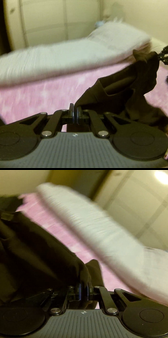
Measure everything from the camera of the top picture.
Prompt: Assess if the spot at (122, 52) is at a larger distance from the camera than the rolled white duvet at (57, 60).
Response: Yes.

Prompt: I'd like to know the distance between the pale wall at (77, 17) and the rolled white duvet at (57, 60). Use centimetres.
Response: Roughly 115.6 centimetres.

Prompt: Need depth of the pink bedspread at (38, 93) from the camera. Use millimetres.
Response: The pink bedspread at (38, 93) sits about 520 millimetres away.

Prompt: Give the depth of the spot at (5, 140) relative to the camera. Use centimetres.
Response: 3.9 centimetres, roughly.

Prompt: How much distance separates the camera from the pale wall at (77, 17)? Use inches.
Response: Somewhere near 51.3 inches.

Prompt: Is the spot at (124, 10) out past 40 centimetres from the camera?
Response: Yes.

